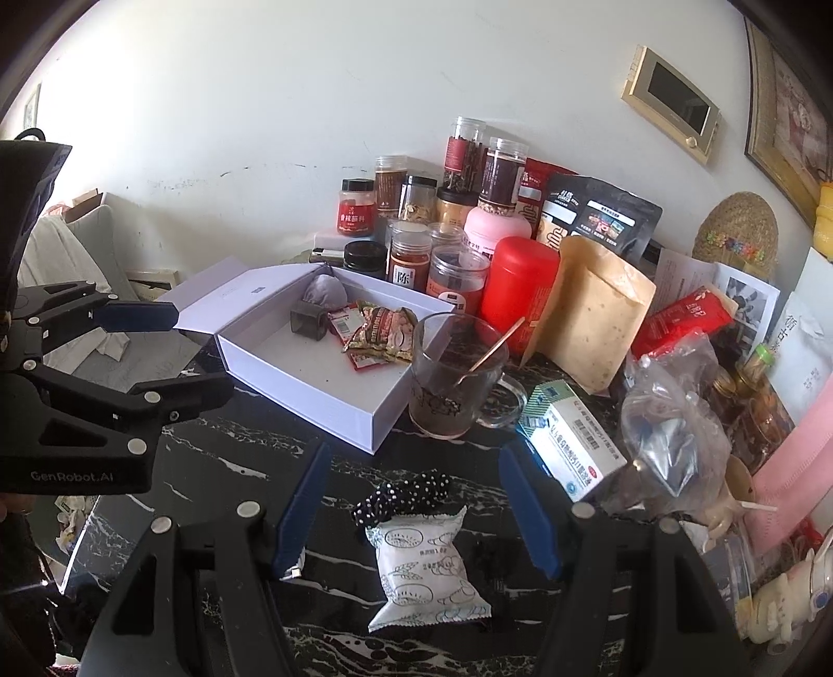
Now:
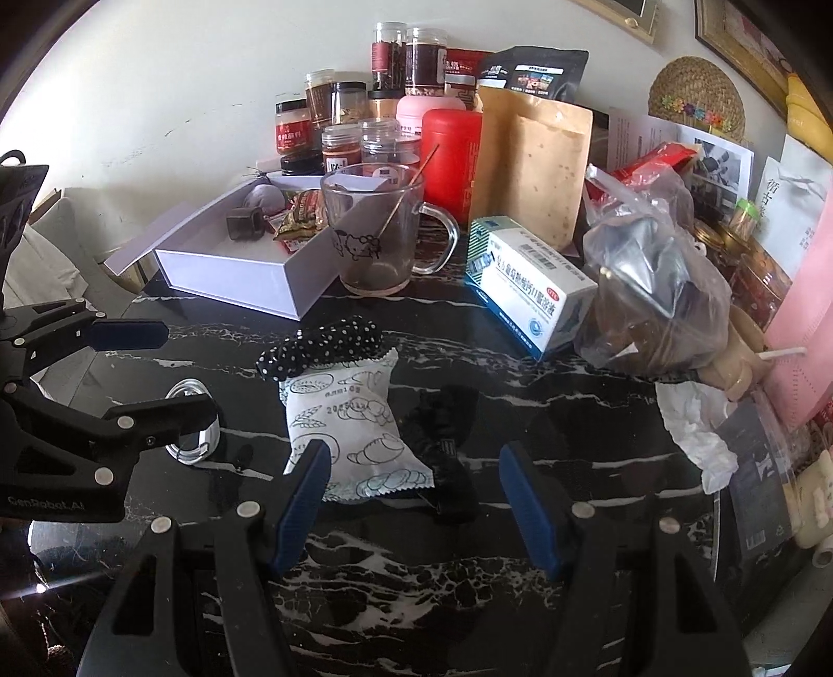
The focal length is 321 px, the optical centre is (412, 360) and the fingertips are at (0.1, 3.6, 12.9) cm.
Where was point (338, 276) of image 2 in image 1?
[407, 411]
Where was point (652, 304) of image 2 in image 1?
[665, 486]
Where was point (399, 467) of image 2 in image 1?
[470, 605]
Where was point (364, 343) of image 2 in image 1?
[439, 497]
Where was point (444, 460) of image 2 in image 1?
[493, 591]
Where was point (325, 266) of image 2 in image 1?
[398, 403]
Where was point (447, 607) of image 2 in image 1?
out of view
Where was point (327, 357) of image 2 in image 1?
[411, 510]
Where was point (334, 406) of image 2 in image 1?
[428, 564]
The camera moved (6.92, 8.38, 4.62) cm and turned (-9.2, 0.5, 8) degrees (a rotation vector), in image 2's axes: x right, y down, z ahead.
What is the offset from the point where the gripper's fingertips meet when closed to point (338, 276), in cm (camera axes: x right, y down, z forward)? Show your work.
Match in image 1: (407, 411)
Lens distortion: small
Without the rotation = (407, 411) rotated by (9.2, -0.5, -8) degrees = (408, 360)
Disparity in y = 360 - 276 = 84 px
Pixels from centre = 360 - 360 = 0 px
Depth = (focal length * move down - pixels from centre * move ahead) / disparity = (321 * 8.38 - 0 * 4.62) / 84 = (2689.98 - 0) / 84 = 2689.98 / 84 = 32.0 cm
Right of the camera ~ -7.7 cm
Down from the camera ~ -8.8 cm
Offset = (right, down, depth) - fingertips = (-7.7, -8.8, 32.0) - (0.1, 3.6, 12.9) = (-7.8, -12.4, 19.1) cm
If I closed now, would that point be between the fingertips? no
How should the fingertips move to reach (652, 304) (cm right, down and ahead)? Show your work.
Match in image 1: (665, 486)
Lens distortion: too large to triangulate
Depth by eye ~ 17.2 cm
Right of the camera ~ 16.4 cm
Down from the camera ~ -3.8 cm
Offset = (right, down, depth) - fingertips = (16.4, -3.8, 17.2) - (0.1, 3.6, 12.9) = (16.3, -7.4, 4.3) cm
If I closed now, would that point be between the fingertips? no
